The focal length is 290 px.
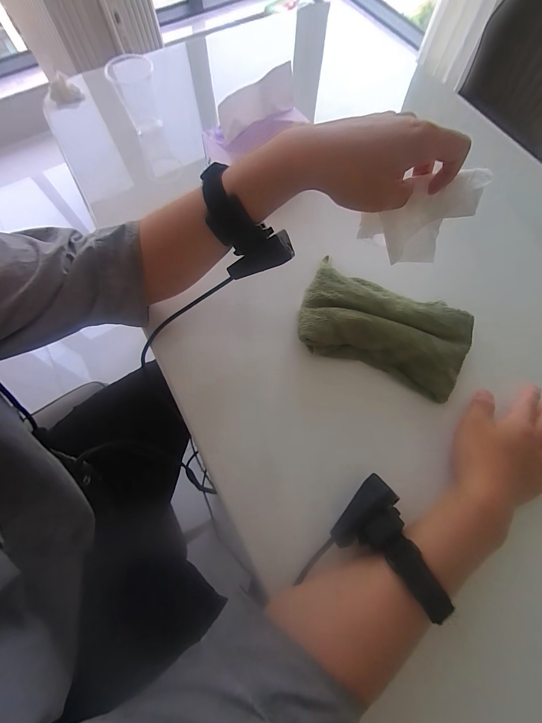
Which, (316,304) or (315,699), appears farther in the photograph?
(316,304)

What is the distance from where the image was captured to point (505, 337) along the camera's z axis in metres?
0.41

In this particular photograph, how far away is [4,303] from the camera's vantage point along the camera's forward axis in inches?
9.62

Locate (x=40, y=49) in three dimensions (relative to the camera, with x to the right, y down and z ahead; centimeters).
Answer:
(-75.0, -101.2, 94.5)

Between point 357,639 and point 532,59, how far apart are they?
4.812 ft

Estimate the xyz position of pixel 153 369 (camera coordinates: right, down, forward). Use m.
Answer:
(-0.250, 0.016, 0.619)

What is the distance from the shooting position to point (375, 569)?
0.798 ft

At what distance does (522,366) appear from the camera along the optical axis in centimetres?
42.2

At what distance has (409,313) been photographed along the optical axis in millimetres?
335

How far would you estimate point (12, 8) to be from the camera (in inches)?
35.36

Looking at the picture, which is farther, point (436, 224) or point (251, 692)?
point (436, 224)

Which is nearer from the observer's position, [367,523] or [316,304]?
[367,523]

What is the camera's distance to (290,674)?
0.21 metres

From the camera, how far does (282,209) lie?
39.3cm

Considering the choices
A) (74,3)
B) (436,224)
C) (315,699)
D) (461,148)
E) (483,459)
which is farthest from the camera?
(74,3)

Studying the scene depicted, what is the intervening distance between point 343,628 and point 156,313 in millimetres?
362

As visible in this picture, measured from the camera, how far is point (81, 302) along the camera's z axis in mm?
300

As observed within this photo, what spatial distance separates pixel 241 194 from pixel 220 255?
6.8cm

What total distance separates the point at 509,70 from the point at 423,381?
124.3cm

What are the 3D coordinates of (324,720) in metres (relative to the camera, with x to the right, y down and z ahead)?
(0.036, 0.240, 0.194)

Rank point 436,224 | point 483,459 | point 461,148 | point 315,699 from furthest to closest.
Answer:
point 436,224 > point 483,459 > point 461,148 > point 315,699

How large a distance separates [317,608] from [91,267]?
1.206ft

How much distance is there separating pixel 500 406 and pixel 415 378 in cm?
9.5
